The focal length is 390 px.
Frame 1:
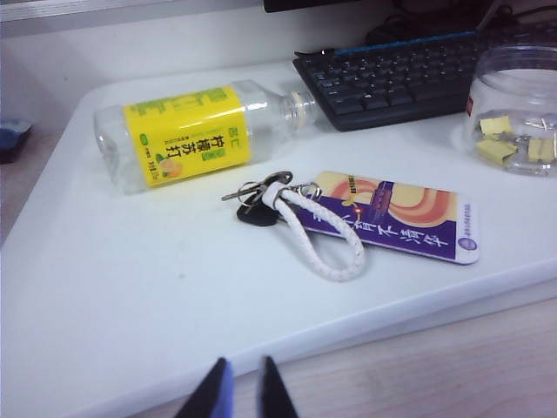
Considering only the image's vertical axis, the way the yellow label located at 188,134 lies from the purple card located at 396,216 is up.
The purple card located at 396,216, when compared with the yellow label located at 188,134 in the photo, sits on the right.
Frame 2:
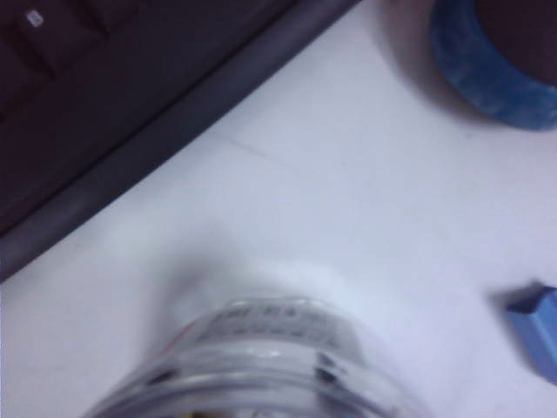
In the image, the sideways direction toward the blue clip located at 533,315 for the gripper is right.
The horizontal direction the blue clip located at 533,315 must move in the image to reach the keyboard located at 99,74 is left.
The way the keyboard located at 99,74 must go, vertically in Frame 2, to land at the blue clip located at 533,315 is down.
